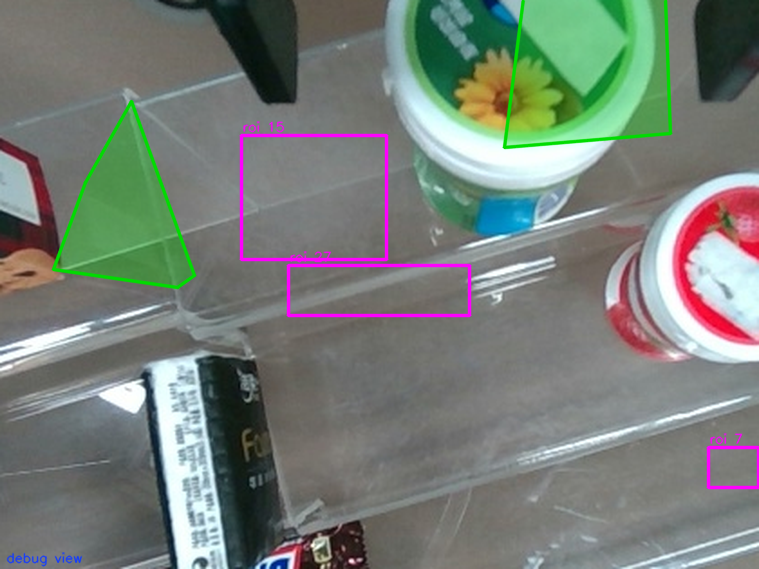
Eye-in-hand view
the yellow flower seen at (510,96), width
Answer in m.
0.018 meters
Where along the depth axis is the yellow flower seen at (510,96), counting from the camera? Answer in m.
0.137 meters
